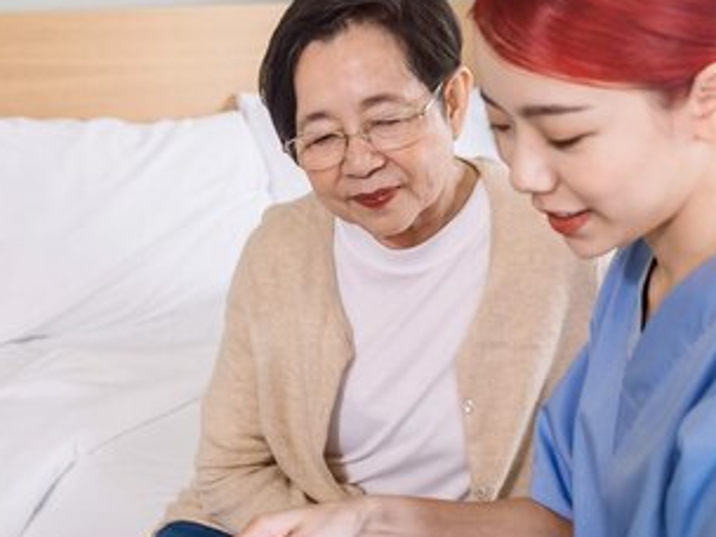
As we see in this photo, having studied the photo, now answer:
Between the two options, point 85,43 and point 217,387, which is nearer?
point 217,387

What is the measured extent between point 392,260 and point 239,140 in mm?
1052

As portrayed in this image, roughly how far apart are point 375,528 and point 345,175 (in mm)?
375

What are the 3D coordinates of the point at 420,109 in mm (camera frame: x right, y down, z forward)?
(63, -164, 1244)

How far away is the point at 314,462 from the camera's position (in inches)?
51.3

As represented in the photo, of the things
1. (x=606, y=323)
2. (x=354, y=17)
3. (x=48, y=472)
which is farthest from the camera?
(x=48, y=472)

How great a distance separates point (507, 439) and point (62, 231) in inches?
42.0

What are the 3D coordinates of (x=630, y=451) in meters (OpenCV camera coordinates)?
(0.19, 0.13, 0.87)

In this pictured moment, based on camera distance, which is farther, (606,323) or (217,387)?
(217,387)

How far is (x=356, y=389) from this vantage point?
1.32m

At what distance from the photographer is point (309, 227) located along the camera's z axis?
1.36 meters

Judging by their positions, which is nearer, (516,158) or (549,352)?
(516,158)

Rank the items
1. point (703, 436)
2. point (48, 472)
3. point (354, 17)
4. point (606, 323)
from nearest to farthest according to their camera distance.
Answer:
1. point (703, 436)
2. point (606, 323)
3. point (354, 17)
4. point (48, 472)

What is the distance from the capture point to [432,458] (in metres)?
1.29

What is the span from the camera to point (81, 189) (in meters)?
2.07

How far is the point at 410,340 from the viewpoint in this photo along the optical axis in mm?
1301

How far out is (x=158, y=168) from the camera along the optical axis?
2.16m

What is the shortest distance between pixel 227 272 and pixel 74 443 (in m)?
0.63

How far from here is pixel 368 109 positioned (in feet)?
4.05

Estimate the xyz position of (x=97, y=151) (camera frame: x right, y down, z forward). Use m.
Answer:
(-0.47, -0.21, 2.12)

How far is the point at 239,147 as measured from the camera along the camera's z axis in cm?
229

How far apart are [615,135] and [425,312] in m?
0.52

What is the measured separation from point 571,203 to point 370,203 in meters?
0.43
